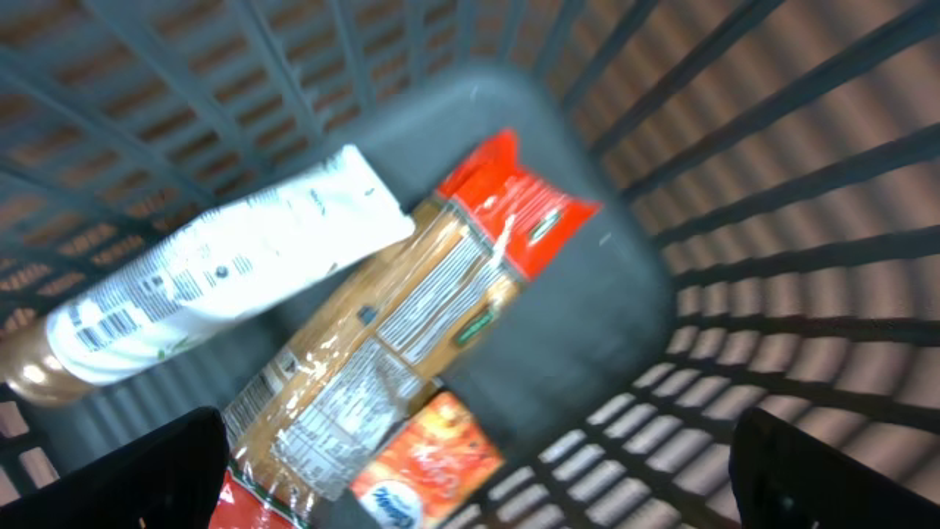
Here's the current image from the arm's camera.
| required jaw opening for the packet located at (426, 296) | 7.4 cm |
| measured depth of the packet located at (426, 296) | 26.5 cm |
| the packet located at (426, 296) length estimate | 22.7 cm |
